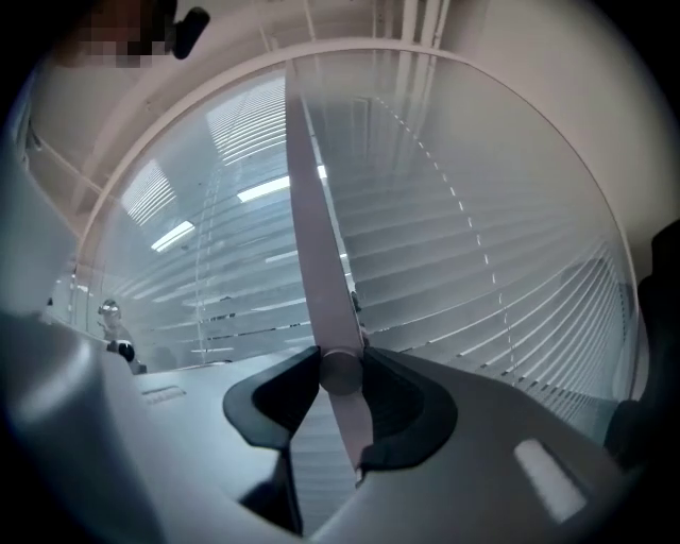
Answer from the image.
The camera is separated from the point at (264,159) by 21.8 centimeters.
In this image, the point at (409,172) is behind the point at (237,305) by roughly 2.6 centimeters.
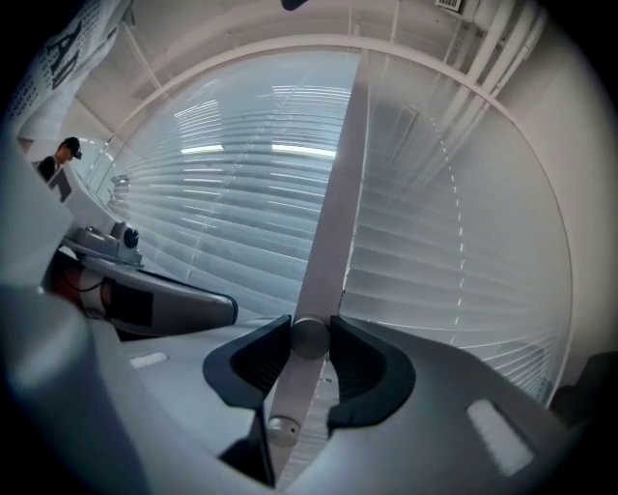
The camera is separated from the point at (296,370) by 9.5 centimeters.
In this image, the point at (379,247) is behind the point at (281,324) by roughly 6.6 centimeters.
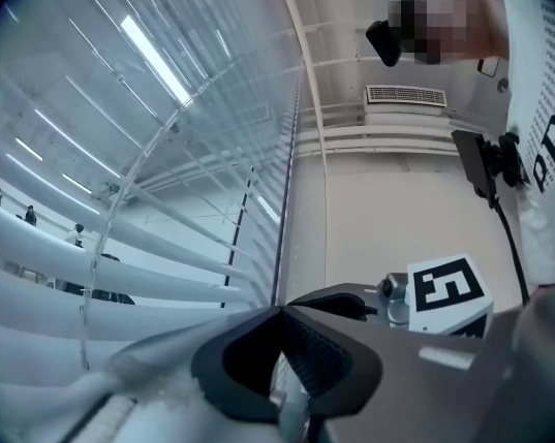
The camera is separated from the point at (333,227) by 156.6 centimeters.
